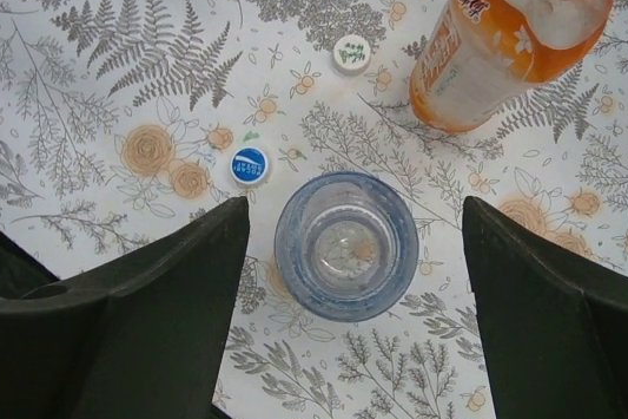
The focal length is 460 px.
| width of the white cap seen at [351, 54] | 2.9 cm. |
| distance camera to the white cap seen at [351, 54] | 35.8 cm. |
